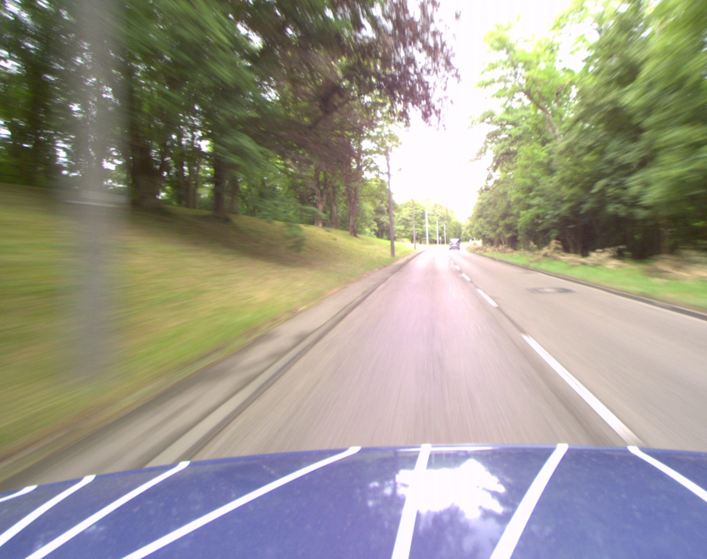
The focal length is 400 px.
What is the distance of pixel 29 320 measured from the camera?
21.0 ft

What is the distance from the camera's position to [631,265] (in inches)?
544

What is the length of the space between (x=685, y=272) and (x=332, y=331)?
8550mm

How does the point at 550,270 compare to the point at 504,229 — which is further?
the point at 504,229

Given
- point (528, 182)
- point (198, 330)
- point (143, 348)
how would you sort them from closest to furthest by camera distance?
point (143, 348) < point (198, 330) < point (528, 182)

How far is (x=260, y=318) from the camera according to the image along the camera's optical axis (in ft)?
27.9

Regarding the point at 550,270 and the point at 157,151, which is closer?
the point at 157,151

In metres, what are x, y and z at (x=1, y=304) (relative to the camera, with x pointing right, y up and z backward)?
(-4.64, -0.29, -6.52)

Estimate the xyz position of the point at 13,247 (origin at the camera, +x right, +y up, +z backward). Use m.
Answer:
(-5.84, 0.62, -8.37)

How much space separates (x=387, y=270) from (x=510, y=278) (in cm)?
758

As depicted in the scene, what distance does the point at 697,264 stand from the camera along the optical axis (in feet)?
27.9

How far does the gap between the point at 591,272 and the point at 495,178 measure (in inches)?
1444

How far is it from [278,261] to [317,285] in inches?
152

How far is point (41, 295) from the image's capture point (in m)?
7.16

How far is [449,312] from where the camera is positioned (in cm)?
912

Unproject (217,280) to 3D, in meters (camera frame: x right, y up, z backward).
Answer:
(-3.25, 0.01, -10.96)

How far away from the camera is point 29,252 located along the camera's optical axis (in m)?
8.67

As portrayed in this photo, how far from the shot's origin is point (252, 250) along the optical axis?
16994 millimetres

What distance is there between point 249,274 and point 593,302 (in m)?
9.68

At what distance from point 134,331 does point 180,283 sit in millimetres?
3207

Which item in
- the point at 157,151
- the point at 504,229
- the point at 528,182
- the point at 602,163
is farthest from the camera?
the point at 504,229

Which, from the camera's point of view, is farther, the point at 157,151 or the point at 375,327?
the point at 157,151

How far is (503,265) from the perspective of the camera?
22942mm
